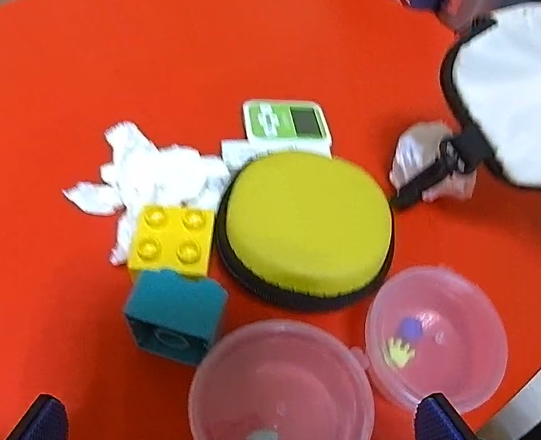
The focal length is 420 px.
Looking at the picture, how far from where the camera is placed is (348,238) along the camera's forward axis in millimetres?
164

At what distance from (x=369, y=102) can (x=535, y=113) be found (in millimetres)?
130

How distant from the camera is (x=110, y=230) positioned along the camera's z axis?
0.185m

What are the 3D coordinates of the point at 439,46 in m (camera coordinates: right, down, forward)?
(0.161, -0.170, 0.356)

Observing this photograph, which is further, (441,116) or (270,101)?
(441,116)

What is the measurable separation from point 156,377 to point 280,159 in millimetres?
106

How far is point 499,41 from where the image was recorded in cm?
15.3

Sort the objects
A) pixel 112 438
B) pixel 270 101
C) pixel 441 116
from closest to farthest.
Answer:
pixel 112 438 → pixel 270 101 → pixel 441 116

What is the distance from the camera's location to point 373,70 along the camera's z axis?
30.1 centimetres

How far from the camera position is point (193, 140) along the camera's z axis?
22.8 cm

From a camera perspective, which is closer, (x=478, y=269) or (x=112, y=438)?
(x=112, y=438)

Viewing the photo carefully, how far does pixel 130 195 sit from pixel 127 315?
0.070 meters

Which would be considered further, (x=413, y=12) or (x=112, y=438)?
(x=413, y=12)

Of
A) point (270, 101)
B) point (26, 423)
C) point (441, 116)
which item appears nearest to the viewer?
point (26, 423)

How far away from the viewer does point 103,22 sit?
0.318 m

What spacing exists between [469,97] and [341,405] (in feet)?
0.447

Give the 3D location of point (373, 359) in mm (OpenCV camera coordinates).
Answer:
(38, 49, 141)

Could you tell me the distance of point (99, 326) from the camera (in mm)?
155

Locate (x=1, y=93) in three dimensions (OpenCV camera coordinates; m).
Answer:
(-0.190, -0.099, 0.248)

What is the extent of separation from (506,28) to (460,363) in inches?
5.79

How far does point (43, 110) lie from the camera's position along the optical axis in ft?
0.776

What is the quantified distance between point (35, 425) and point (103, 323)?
7.9cm

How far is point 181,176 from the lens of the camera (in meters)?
0.188
